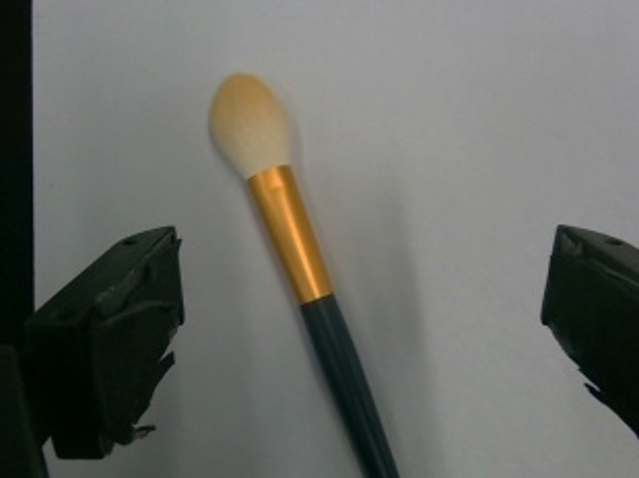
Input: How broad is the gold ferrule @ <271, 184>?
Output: 1.3 centimeters
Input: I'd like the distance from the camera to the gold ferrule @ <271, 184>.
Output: 15.3 centimeters
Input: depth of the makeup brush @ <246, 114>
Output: 15.7 centimeters
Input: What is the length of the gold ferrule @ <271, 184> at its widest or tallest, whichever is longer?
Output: 4.7 centimeters
